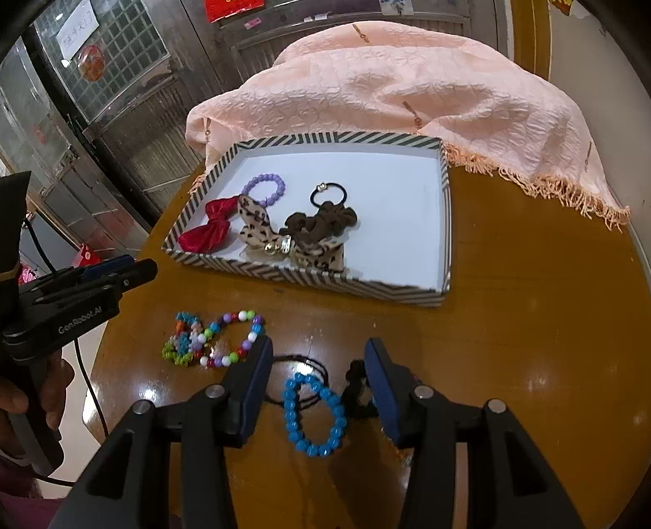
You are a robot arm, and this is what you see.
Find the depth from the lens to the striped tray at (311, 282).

The striped tray at (311, 282) appears at a camera distance of 23.4 cm.

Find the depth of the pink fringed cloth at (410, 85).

The pink fringed cloth at (410, 85) appears at a camera distance of 30.0 cm.

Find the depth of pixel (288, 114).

Pixel (288, 114) appears at a camera distance of 37.1 cm.

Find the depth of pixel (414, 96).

Pixel (414, 96) appears at a camera distance of 31.1 cm.

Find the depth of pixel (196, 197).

Pixel (196, 197) appears at a camera distance of 33.2 cm.

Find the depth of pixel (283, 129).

Pixel (283, 129) appears at a camera distance of 40.0 cm.

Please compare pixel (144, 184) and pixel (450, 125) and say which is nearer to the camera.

In the depth comparison of pixel (144, 184) and pixel (450, 125), the closer one is pixel (450, 125).

